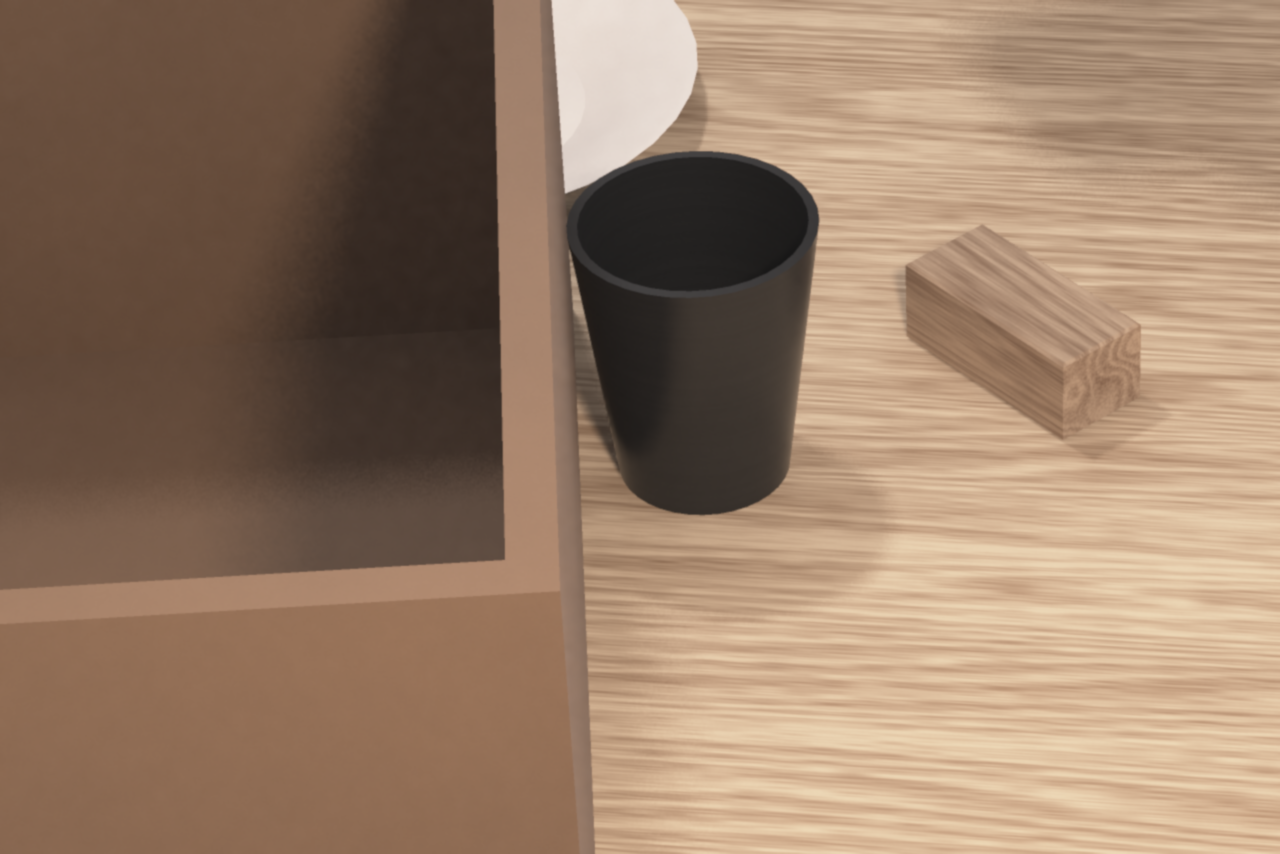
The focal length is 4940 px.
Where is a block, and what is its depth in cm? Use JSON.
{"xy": [1023, 331], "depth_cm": 142.2}
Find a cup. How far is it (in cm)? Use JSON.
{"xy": [703, 350], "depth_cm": 136.0}
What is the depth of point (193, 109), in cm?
142.5
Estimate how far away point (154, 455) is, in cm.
143.6
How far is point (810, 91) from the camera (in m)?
1.574
